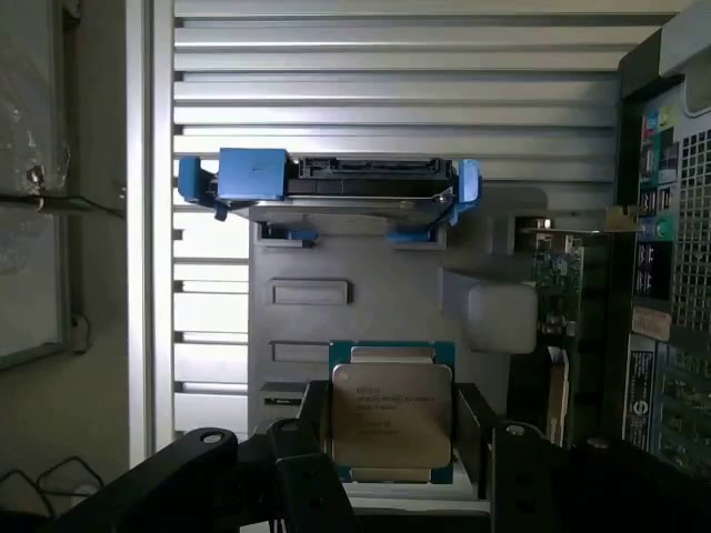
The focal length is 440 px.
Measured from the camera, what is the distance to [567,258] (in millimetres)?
248

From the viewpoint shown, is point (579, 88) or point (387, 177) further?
point (579, 88)

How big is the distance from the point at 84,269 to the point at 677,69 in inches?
52.48

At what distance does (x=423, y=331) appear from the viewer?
1.053 feet

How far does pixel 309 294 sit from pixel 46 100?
1106 millimetres

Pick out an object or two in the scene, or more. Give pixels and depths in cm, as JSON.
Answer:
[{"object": "blue-railed drive", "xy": [334, 179], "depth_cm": 17.3}, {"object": "cpu", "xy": [391, 414], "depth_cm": 13.6}]

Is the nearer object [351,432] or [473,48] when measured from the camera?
[351,432]

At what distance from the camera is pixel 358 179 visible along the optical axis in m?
0.173

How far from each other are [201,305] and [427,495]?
22.5cm

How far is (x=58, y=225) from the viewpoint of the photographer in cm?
110.2

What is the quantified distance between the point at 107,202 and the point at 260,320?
104.2 cm

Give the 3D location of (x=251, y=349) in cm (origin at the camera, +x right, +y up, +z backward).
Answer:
(-7.8, -5.9, -33.0)

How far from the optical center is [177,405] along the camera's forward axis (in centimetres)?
34.3

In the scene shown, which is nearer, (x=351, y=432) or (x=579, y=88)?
(x=351, y=432)

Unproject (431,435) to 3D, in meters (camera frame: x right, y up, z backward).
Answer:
(0.024, -0.051, -0.135)

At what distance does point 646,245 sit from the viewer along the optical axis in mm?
288

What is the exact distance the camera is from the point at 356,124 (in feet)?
1.067

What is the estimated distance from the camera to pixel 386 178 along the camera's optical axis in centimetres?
17.2
